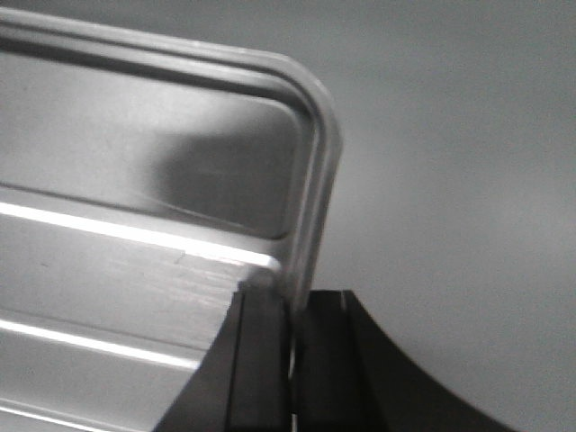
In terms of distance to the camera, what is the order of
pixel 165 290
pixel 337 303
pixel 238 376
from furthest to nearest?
pixel 165 290 > pixel 337 303 > pixel 238 376

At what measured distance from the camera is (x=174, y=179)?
12.8 cm

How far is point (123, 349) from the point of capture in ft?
0.472

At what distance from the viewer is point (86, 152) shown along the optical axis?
129 millimetres

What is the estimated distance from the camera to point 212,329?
0.138 m

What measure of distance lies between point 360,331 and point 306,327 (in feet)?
0.041

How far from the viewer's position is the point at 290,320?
0.353 feet

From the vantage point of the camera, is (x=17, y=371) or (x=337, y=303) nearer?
(x=337, y=303)

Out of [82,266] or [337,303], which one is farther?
[82,266]

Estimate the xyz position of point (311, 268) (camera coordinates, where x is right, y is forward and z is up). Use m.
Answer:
(0.006, 0.117, -0.018)

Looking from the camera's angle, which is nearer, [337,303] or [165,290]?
[337,303]

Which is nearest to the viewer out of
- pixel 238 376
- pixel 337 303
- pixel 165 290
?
pixel 238 376

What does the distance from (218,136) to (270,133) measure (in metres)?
0.016

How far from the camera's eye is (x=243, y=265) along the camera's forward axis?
129 mm

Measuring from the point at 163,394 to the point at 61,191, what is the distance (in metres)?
0.072

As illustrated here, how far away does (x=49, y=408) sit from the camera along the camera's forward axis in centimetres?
15.1

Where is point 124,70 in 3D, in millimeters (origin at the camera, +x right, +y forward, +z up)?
(-44, 122, 36)

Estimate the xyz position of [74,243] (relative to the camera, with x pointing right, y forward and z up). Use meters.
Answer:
(-0.065, 0.138, -0.013)

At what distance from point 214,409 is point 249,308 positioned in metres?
0.033

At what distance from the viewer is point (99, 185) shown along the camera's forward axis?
0.431 ft

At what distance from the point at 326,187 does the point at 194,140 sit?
4.0cm

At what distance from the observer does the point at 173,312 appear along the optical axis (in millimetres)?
139

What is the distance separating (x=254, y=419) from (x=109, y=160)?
8.7 centimetres
